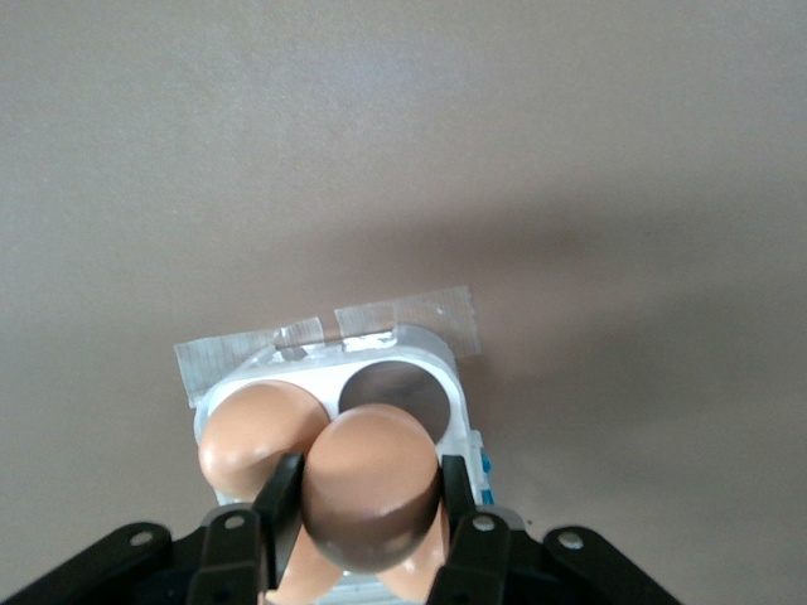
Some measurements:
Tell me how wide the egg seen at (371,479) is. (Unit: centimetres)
3.8
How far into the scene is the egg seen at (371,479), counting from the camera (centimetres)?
13.1
